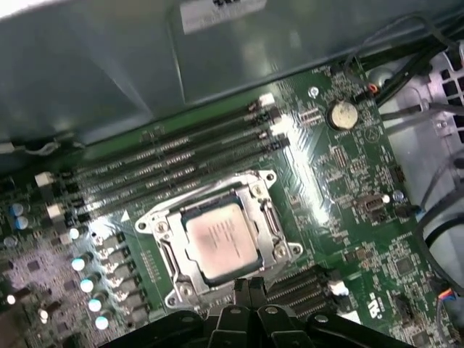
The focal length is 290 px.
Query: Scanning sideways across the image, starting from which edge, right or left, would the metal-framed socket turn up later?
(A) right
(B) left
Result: (A)
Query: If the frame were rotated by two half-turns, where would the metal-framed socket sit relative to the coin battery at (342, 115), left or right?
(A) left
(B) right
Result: (A)
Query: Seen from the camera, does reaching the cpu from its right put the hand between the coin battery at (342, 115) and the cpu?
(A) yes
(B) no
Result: (A)
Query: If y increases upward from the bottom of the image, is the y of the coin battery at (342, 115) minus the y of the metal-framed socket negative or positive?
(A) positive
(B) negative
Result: (A)
